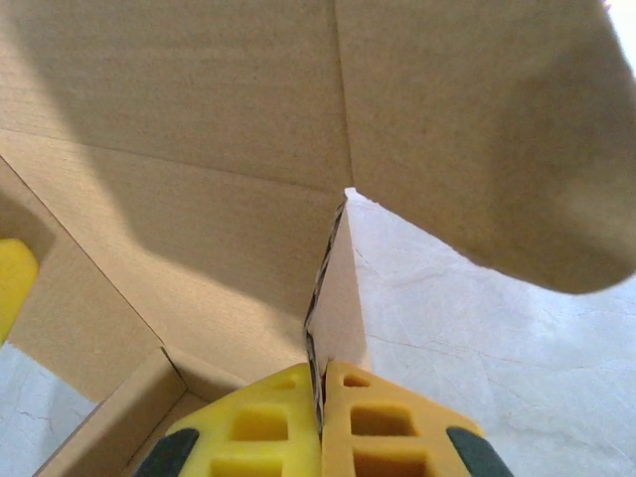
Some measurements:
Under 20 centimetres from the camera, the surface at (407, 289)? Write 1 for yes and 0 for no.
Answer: 0
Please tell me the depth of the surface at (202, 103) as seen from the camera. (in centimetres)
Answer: 8.0
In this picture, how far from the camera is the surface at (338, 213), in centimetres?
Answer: 8.0
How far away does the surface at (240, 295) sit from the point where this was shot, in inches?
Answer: 5.0
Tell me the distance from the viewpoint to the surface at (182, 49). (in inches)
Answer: 2.9
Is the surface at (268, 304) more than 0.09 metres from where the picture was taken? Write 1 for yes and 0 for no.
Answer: 1
